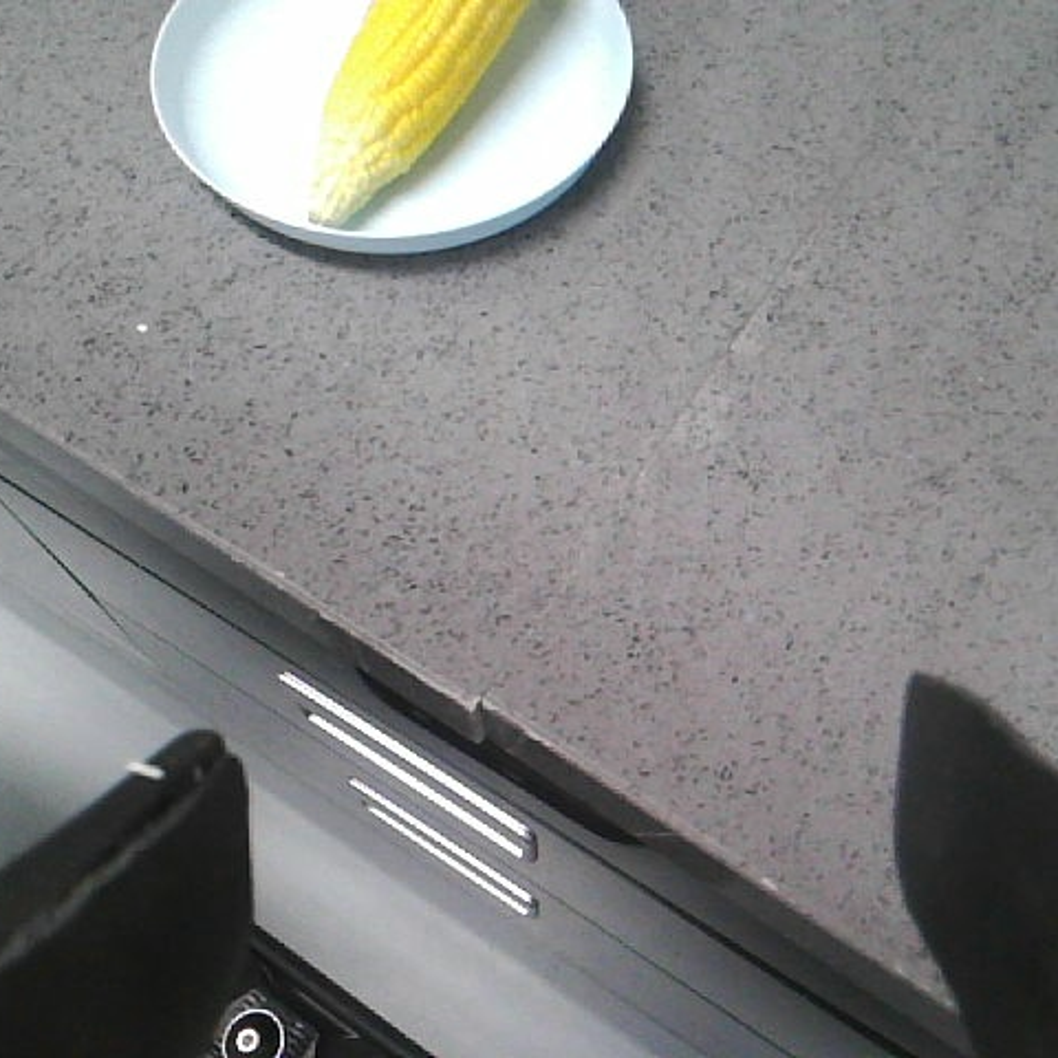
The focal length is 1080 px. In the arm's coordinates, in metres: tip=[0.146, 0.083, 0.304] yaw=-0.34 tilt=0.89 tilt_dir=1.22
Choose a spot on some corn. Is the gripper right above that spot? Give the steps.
Corn: pixel (417, 60)
Where the gripper would land: (577, 1004)
Gap right in the picture ≈ -0.052 m
Gap up in the picture ≈ 0.303 m
Picture right, in the arm's axes = (cos(yaw), sin(yaw)) = (cos(-0.34), sin(-0.34)) = (0.943, -0.333)
Picture up, in the arm's axes = (-sin(yaw), cos(yaw)) = (0.333, 0.943)
Move = gap right * picture right + gap up * picture up = -0.052 * (0.943, -0.333) + 0.303 * (0.333, 0.943) = (0.052, 0.303) m
Target = tip + move = (0.146, 0.083) + (0.052, 0.303) = (0.198, 0.386) m
Distance to move = sqrt(0.052^2 + 0.303^2) = 0.307 m
Lined up (within 0.02 m)? 0.307 >= 0.02, so no
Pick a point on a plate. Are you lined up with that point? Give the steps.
Plate: pixel (241, 67)
Where the gripper would land: (577, 1004)
Gap right in the picture ≈ -0.128 m
Gap up in the picture ≈ 0.341 m
Picture right, in the arm's axes = (cos(yaw), sin(yaw)) = (cos(-0.34), sin(-0.34)) = (0.943, -0.333)
Picture up, in the arm's axes = (-sin(yaw), cos(yaw)) = (0.333, 0.943)
Move = gap right * picture right + gap up * picture up = -0.128 * (0.943, -0.333) + 0.341 * (0.333, 0.943) = (-0.007, 0.364) m
Target = tip + move = (0.146, 0.083) + (-0.007, 0.364) = (0.139, 0.447) m
Distance to move = sqrt((-0.007)^2 + 0.364^2) = 0.364 m
Lined up (within 0.02 m)? 0.364 >= 0.02, so no
